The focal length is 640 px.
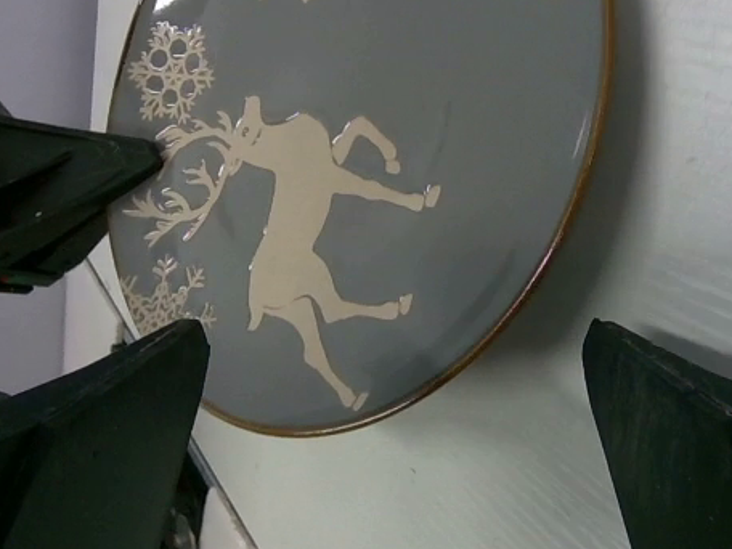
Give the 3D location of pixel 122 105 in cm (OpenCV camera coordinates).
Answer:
(-10.4, -7.3, 27.1)

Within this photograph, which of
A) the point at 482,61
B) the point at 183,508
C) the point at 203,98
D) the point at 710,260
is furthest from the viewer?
the point at 183,508

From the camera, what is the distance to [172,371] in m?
0.13

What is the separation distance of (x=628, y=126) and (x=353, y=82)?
96 millimetres

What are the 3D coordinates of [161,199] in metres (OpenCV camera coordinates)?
(-0.082, -0.030, 0.257)

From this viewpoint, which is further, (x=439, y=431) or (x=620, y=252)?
(x=439, y=431)

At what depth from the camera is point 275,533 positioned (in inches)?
12.39

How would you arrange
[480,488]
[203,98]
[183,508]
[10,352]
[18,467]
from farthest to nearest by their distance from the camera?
1. [10,352]
2. [183,508]
3. [203,98]
4. [480,488]
5. [18,467]

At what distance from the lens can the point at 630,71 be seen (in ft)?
0.48

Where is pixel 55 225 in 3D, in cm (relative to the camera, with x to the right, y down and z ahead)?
(-12.2, -1.9, 25.2)

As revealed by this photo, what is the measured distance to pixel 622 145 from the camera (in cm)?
14.8

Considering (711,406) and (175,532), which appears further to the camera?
(175,532)

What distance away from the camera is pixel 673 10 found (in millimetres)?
136

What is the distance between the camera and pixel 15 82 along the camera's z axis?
0.58 m

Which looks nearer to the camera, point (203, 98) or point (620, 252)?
point (620, 252)

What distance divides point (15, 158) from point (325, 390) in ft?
0.53

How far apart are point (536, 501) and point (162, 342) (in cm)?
11.2

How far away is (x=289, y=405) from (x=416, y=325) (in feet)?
0.17

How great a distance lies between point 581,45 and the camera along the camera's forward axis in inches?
5.74

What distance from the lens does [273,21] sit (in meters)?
0.23

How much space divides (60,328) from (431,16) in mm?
644

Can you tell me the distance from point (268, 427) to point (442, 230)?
0.282 feet

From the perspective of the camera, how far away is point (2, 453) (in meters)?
0.08
